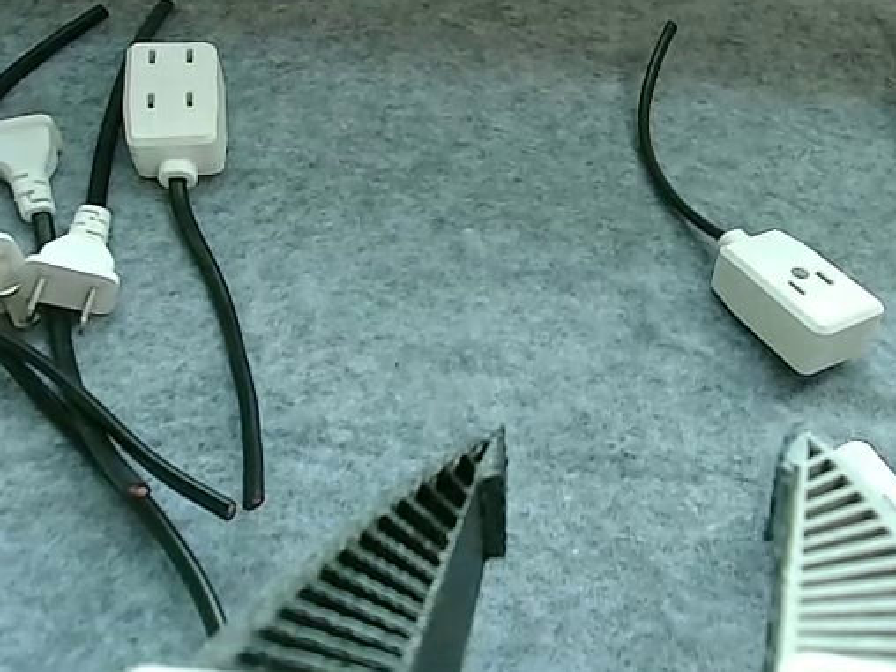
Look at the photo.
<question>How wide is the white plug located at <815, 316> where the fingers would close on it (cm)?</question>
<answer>Approx. 3.4 centimetres.</answer>
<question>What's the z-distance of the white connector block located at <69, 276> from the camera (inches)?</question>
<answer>Approx. 8.7 inches.</answer>
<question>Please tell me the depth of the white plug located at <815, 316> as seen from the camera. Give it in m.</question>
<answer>Approx. 0.236 metres.</answer>
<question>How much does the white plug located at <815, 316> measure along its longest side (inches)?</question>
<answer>Approx. 2.2 inches.</answer>
